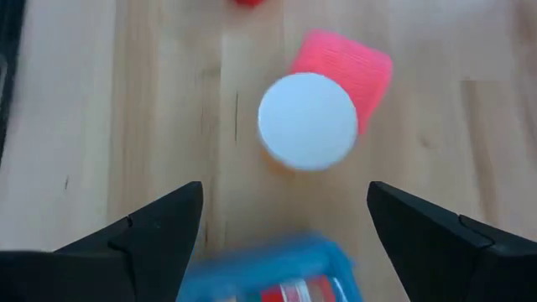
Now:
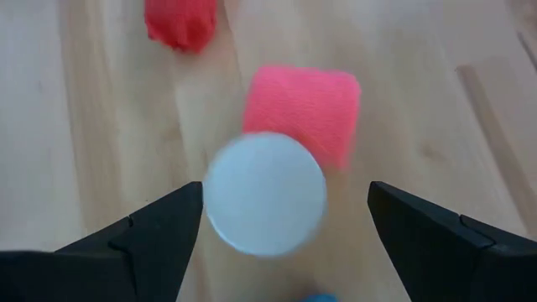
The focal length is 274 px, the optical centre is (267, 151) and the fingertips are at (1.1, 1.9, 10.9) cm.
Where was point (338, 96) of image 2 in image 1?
[372, 68]
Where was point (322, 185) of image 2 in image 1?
[353, 130]
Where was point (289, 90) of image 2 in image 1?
[335, 52]
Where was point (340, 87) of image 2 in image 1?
[376, 61]
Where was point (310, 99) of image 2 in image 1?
[349, 63]
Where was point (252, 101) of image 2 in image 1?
[304, 54]
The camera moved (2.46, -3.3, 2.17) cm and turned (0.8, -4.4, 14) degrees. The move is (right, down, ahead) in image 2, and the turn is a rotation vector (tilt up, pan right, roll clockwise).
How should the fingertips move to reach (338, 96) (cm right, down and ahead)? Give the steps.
Match in image 1: (372, 68)
Lens distortion: small
Without the rotation = (372, 68) rotated by (-0.8, 4.4, -14) degrees = (372, 44)
Shift in y = 44 - 96 = -52 px
Pixels from centre = 44 - 151 = -107 px
Depth = (focal length · move down - pixels from centre · move ahead) / shift = (274 · (-3.3) - (-107) · 2.17) / (-52) = (-904.2 - (-232.19)) / (-52) = -672.01 / (-52) = 12.9 cm
Right of the camera = (x - centre x) · depth / focal length = (338 - 267) · 12.9 / 274 = 3.3 cm
Down from the camera = (y - centre y) · depth / focal length = (96 - 151) · 12.9 / 274 = -2.6 cm
From the fingertips = (right, down, depth) - fingertips = (3.3, -2.6, 12.9) - (1.1, 1.9, 10.9) = (2.2, -4.5, 2.0) cm
Between the fingers? no
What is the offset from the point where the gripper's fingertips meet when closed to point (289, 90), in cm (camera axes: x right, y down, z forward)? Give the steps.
Match in image 1: (335, 52)
Lens distortion: small
Without the rotation = (335, 52) rotated by (-0.8, 4.4, -14) degrees = (331, 38)
Shift in y = 38 - 90 = -52 px
Pixels from centre = 38 - 151 = -113 px
Depth = (focal length · move down - pixels from centre · move ahead) / shift = (274 · (-3.3) - (-113) · 2.17) / (-52) = (-904.2 - (-245.21)) / (-52) = -658.99 / (-52) = 12.7 cm
Right of the camera = (x - centre x) · depth / focal length = (289 - 267) · 12.7 / 274 = 1.0 cm
Down from the camera = (y - centre y) · depth / focal length = (90 - 151) · 12.7 / 274 = -2.8 cm
From the fingertips = (right, down, depth) - fingertips = (1.0, -2.8, 12.7) - (1.1, 1.9, 10.9) = (-0.1, -4.7, 1.8) cm
Between the fingers? no
